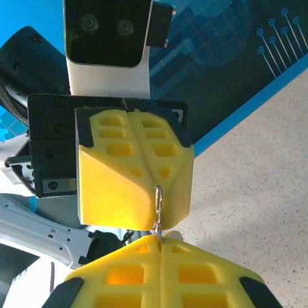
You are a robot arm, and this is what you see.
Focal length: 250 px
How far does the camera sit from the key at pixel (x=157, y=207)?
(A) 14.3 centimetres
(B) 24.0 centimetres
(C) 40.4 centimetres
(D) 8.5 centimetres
(D)
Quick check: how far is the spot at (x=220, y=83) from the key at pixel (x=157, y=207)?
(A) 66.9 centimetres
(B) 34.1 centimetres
(A)
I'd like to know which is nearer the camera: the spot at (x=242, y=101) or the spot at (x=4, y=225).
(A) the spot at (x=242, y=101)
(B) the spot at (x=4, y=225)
(B)
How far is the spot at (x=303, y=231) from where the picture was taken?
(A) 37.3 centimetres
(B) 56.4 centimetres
(A)
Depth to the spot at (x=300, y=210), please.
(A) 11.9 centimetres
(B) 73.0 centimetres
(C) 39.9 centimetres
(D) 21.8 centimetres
(C)
